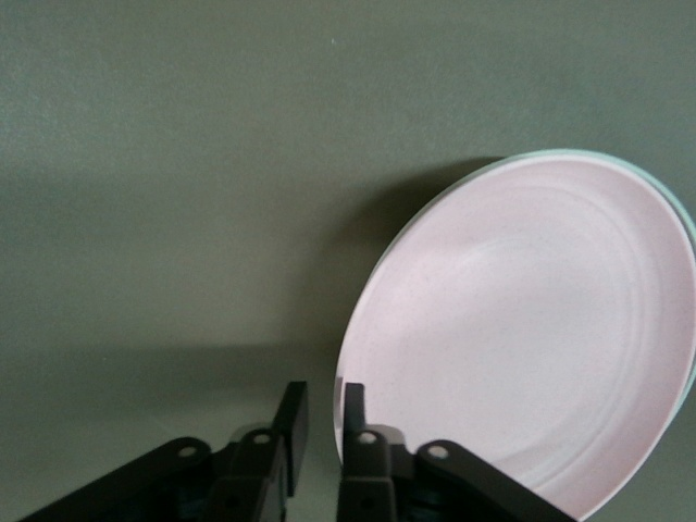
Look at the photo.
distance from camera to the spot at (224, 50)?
Looks like 17.0 cm.
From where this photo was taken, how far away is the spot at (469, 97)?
It's about 19.4 cm away.
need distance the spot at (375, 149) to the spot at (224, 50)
They're about 7.5 cm apart.
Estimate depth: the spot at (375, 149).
Roughly 19.1 cm.
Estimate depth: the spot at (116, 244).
Looks like 17.9 cm.
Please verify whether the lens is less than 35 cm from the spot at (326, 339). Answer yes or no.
Yes
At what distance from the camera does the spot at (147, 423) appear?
I'd say 19.9 cm.
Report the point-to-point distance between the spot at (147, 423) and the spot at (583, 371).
roughly 22.3 cm
